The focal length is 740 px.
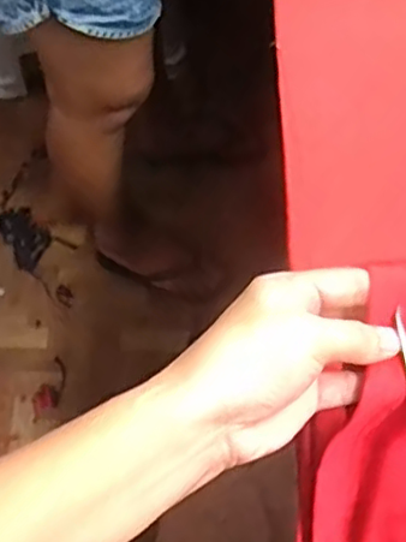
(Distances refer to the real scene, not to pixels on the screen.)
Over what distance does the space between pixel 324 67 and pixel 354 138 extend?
6.7 cm

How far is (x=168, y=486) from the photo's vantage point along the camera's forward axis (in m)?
0.314

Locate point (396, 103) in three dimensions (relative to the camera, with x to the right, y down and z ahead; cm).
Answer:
(15.0, -12.8, 57.7)

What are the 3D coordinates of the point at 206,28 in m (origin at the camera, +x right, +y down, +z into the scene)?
(0.009, -0.504, 1.599)

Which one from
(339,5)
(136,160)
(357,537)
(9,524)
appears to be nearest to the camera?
(9,524)

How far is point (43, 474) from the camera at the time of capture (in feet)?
1.003

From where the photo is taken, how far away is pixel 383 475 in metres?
0.402

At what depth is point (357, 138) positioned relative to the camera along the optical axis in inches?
22.27

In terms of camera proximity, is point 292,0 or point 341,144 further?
point 292,0

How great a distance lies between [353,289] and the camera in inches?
13.95

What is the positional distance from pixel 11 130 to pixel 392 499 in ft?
4.889

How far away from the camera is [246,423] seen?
0.315m

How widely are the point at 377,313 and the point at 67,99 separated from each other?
759 millimetres

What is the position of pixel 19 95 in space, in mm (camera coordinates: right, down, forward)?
(-419, -400, 1779)

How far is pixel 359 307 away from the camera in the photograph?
0.360 meters

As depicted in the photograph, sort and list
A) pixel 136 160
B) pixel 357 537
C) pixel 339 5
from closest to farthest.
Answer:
pixel 357 537, pixel 339 5, pixel 136 160

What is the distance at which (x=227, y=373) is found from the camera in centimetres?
31.3

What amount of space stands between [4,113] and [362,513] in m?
1.530

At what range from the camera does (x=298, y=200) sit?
54.1 centimetres

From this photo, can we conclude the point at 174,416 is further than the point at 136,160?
No

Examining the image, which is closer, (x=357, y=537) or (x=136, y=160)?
(x=357, y=537)

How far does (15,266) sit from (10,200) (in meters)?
0.156

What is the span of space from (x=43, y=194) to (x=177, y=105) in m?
0.346
